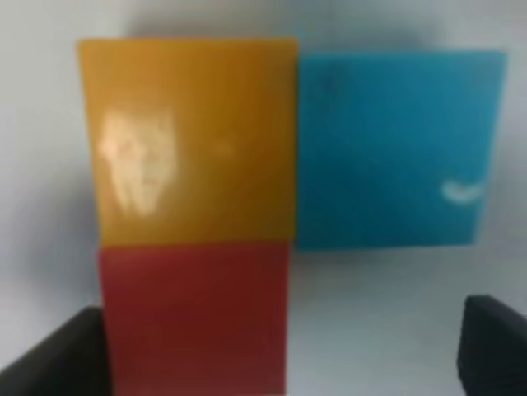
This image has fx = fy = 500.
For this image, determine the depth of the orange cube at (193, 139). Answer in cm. Somewhere near 9.9 centimeters.
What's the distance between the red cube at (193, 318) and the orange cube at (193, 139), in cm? Straight line: 3.9 centimeters.
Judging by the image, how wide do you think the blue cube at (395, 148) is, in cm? Looks like 4.1 centimeters.
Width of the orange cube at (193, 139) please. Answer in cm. About 4.0 centimeters.
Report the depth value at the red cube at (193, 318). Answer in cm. Approximately 10.9 centimeters.
